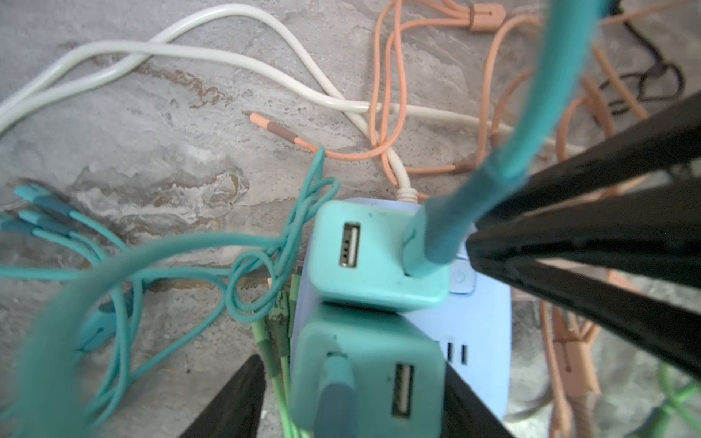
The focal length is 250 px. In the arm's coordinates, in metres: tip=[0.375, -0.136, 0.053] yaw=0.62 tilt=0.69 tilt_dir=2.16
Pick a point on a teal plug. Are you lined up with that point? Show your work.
Teal plug: pixel (388, 368)
Going straight down, the gripper lands at: (342, 366)
Error right in the picture ≈ 0.011 m
Error up in the picture ≈ 0.008 m
Picture right, in the arm's axes = (cos(yaw), sin(yaw)) = (cos(0.62), sin(0.62)) = (0.814, 0.581)
Picture up, in the arm's axes = (-sin(yaw), cos(yaw)) = (-0.581, 0.814)
Move = error right × picture right + error up × picture up = 0.011 × (0.814, 0.581) + 0.008 × (-0.581, 0.814) = (0.004, 0.013) m
New position = tip + move = (0.375, -0.136) + (0.004, 0.013) = (0.379, -0.123) m
Length of the move = √(0.004² + 0.013²) = 0.014 m
Lined up (within 0.02 m)? 0.014 < 0.02, so yes
